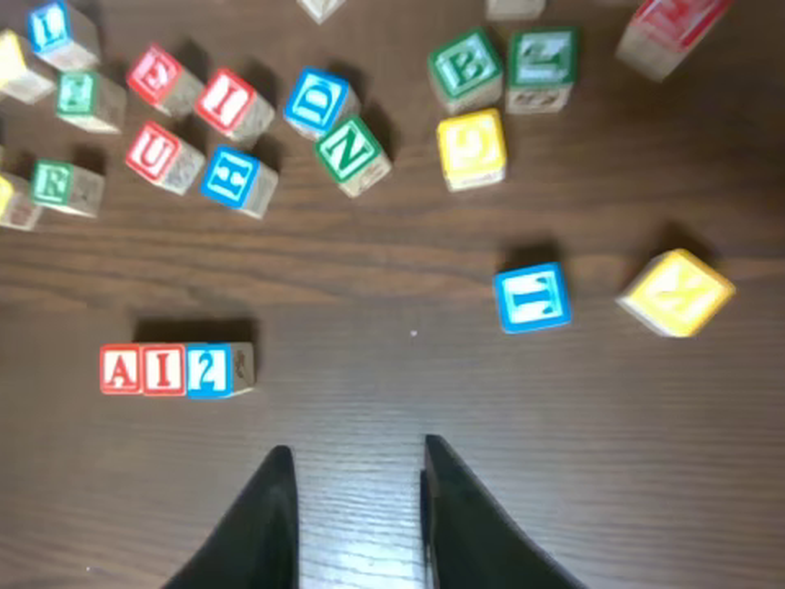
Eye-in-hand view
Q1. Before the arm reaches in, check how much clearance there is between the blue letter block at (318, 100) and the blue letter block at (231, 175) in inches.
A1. 1.1 inches

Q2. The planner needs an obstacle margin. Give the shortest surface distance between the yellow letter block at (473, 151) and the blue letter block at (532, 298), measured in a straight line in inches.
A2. 1.9 inches

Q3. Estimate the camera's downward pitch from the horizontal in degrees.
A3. 79°

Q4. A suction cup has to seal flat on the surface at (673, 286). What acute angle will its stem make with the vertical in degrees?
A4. 2°

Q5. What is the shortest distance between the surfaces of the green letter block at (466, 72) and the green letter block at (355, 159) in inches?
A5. 1.5 inches

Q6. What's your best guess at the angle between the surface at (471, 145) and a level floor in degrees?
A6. 3°

